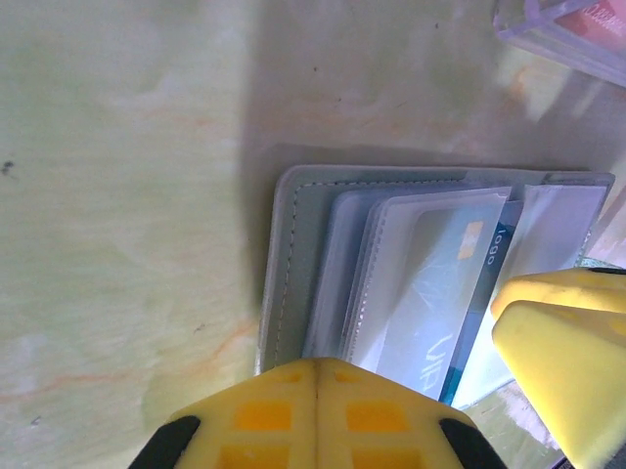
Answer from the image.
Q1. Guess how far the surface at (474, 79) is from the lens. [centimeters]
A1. 9.7 cm

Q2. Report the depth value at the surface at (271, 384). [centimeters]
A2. 7.6 cm

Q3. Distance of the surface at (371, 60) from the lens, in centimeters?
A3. 7.8 cm

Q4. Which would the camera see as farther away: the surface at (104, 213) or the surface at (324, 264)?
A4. the surface at (324, 264)

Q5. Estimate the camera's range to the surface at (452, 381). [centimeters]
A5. 13.6 cm

